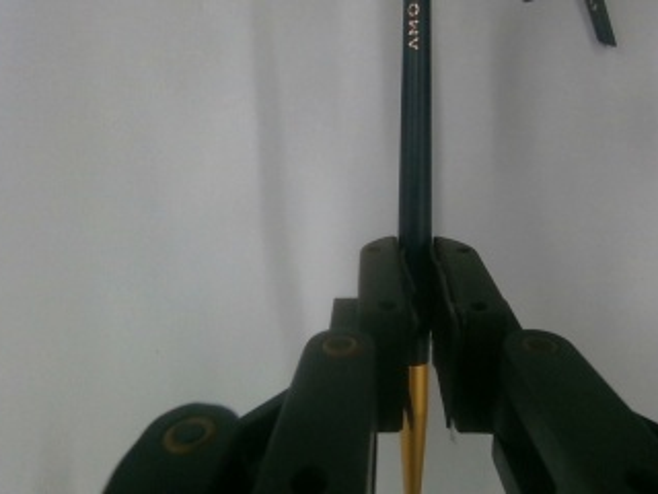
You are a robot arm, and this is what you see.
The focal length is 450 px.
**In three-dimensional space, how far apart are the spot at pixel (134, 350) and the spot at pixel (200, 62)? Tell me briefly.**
About 10.8 centimeters apart.

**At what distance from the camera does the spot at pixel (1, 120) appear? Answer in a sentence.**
It's about 17.0 centimeters away.

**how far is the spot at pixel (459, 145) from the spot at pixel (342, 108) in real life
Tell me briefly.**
Approximately 4.7 centimeters.

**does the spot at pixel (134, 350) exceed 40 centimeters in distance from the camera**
No

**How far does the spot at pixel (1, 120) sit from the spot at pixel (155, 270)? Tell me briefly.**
Best guess: 7.7 centimeters.

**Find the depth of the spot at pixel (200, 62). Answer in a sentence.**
That's 17.0 centimeters.

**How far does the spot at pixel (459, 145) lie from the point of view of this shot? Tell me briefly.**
16.6 centimeters or so.

